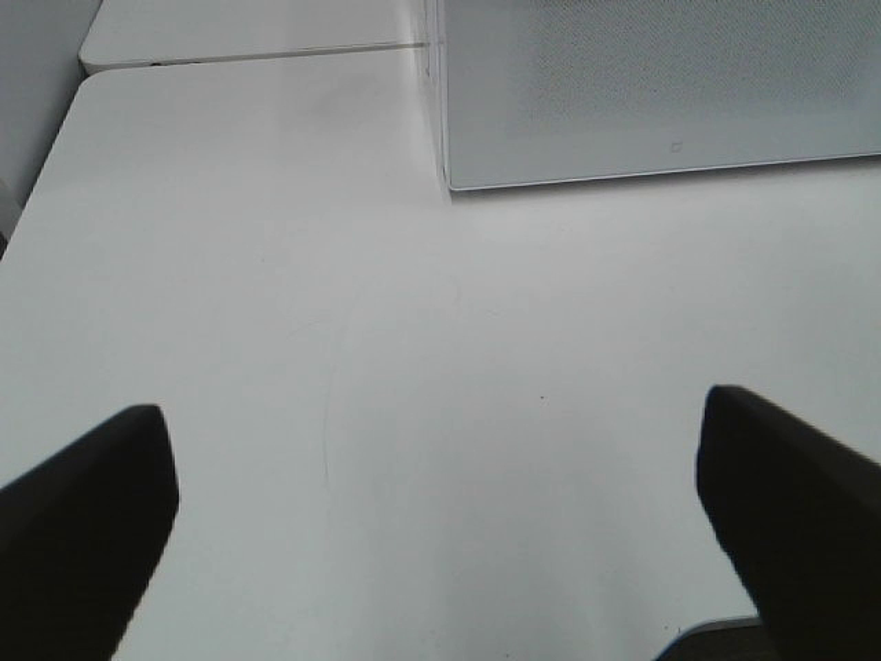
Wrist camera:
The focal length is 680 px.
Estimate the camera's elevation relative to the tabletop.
0.371 m
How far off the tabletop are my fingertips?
0.258 m
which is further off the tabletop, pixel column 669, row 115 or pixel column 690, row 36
pixel column 690, row 36
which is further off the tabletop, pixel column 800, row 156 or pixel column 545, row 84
pixel column 545, row 84
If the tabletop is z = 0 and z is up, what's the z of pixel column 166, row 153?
0.000 m
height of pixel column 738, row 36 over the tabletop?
0.128 m
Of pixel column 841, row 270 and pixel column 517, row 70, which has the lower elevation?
pixel column 841, row 270
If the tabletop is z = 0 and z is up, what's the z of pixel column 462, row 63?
0.129 m
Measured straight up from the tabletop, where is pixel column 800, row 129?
0.046 m
